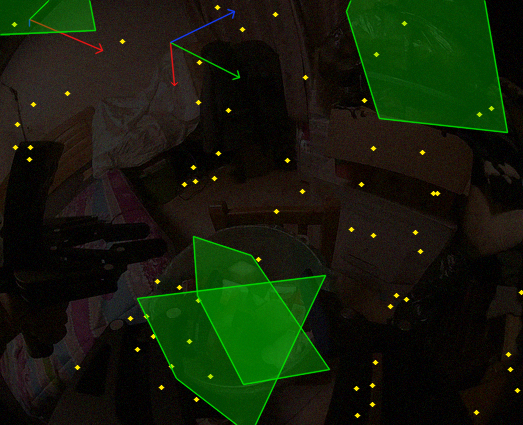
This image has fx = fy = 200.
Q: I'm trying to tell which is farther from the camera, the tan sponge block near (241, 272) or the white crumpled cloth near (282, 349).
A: Of the tan sponge block near (241, 272) and the white crumpled cloth near (282, 349), the one sitting further away is the tan sponge block.
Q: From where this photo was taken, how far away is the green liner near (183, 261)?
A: The distance from the camera to the green liner near (183, 261) is 12.1 in.
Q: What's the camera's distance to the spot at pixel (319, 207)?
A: In camera coordinates, the spot at pixel (319, 207) has a depth of 14.7 in.
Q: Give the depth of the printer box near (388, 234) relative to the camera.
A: The camera sees the printer box near (388, 234) at a depth of 21.5 in.
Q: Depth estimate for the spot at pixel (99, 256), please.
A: The spot at pixel (99, 256) lies at roughly 4.4 in from the camera.
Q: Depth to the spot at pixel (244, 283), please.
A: Relative to the camera, the spot at pixel (244, 283) sits at a depth of 14.1 in.
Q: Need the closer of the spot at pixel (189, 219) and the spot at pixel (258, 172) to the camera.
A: Of the spot at pixel (189, 219) and the spot at pixel (258, 172), the lower depth value goes to the spot at pixel (189, 219).
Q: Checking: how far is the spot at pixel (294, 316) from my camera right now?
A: The scene depth at the spot at pixel (294, 316) is 11.2 in.
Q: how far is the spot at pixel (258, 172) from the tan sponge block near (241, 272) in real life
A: The direct distance between the tan sponge block near (241, 272) and the spot at pixel (258, 172) works out to 50.2 in.
